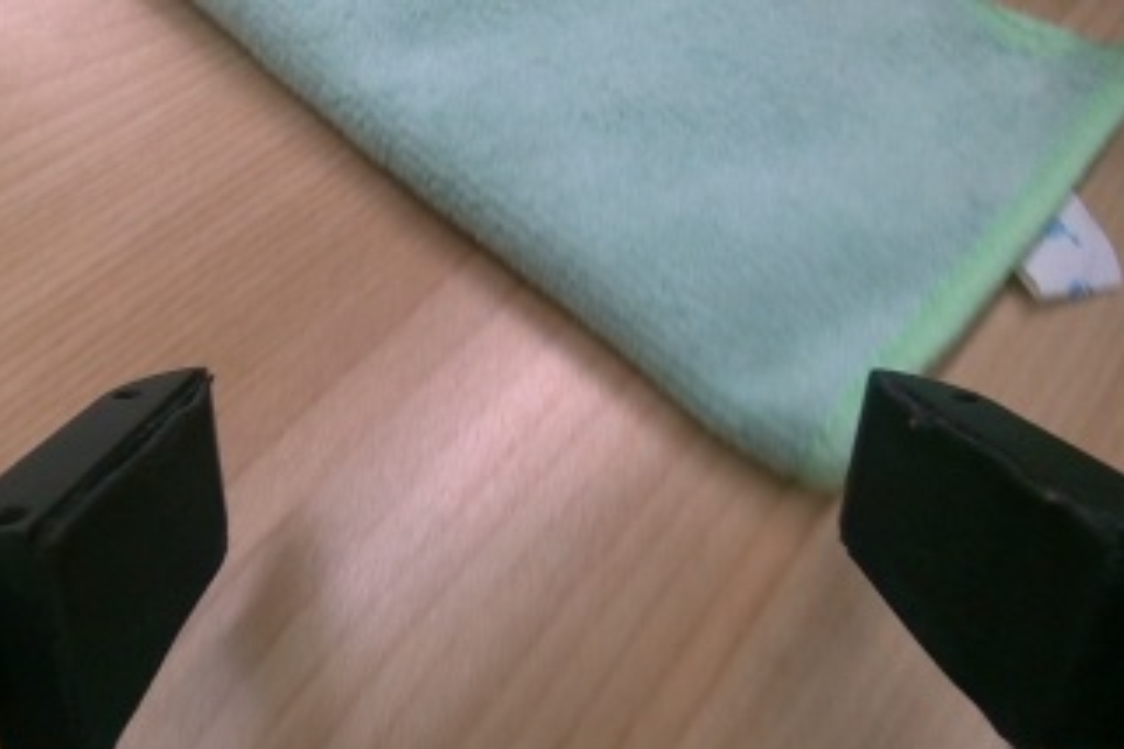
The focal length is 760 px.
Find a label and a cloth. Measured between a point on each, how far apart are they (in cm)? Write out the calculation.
Label: at (1069, 253), depth ≈ 13.7 cm
Cloth: at (726, 159), depth ≈ 14.3 cm
Gap in the image plane ≈ 6.4 cm
Depth gap = 14.3 - 13.7 = 0.6 cm
Straight-line distance = √(gap in the image plane² + depth gap²) = √(6.4² + 0.6²) = 6.4 cm
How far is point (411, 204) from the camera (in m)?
0.145
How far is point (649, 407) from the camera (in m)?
0.128
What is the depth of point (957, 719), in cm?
10.9
